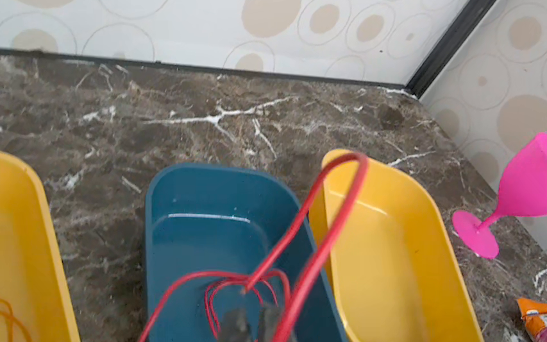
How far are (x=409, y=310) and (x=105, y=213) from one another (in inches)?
13.61

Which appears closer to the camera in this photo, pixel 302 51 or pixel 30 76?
pixel 30 76

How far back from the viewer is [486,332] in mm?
565

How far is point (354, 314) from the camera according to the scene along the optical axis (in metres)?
0.491

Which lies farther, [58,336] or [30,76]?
[30,76]

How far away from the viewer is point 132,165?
0.479 metres

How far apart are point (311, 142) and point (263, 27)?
0.194m

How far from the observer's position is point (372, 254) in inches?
21.75

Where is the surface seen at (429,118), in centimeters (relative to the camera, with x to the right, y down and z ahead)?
(30.5, -10.1, 86.0)

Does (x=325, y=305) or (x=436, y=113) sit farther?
(x=436, y=113)

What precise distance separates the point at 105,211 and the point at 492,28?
770 millimetres

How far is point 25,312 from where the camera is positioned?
0.348m

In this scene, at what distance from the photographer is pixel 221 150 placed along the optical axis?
0.554m

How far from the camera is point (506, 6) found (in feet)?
2.624

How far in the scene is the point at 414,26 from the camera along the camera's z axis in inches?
32.61

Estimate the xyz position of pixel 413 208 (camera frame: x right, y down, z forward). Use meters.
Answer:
(0.179, 0.041, 0.581)

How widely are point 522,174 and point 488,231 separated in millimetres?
128
